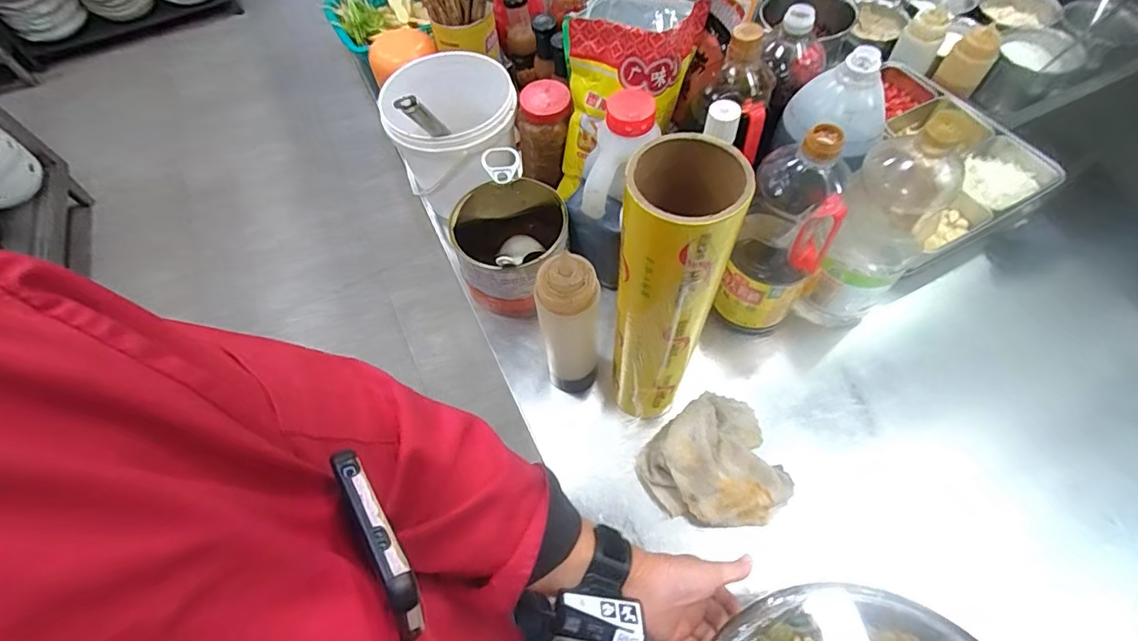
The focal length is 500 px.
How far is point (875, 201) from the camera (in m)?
0.54
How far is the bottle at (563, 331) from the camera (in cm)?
56.3
